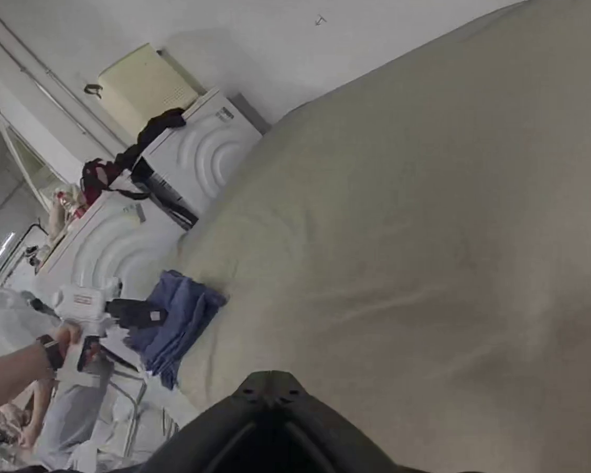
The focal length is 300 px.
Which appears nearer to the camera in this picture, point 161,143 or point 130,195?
point 130,195

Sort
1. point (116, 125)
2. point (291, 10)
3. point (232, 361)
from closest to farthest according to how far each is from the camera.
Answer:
point (232, 361) < point (291, 10) < point (116, 125)

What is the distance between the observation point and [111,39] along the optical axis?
138.2 centimetres

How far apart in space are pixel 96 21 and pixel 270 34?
1.240 metres

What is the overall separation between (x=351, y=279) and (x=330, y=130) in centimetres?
49.9

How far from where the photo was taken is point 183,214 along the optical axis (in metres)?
1.209

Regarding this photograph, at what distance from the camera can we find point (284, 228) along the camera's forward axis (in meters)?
0.492

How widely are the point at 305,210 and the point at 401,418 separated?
0.358 metres

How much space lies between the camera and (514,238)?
20.0 centimetres

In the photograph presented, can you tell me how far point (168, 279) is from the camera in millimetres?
547

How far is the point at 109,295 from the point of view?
19.76 inches

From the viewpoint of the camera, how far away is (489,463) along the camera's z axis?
0.368 feet

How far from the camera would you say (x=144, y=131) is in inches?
45.61

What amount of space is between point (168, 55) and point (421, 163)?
164.5cm

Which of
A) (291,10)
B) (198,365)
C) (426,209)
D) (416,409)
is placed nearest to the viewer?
(416,409)

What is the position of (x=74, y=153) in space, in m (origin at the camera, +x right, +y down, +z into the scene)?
(-1.434, -0.562, 1.551)

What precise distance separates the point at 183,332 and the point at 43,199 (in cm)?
572.6

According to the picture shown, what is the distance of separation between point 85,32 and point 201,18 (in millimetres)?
1044

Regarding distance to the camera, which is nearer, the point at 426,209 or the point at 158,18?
the point at 426,209

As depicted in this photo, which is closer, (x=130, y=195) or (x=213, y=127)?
(x=130, y=195)

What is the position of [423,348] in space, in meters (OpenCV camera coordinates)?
(0.096, 0.081, 0.197)

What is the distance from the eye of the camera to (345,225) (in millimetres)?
375

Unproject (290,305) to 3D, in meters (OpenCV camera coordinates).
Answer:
(-0.005, 0.081, 0.341)
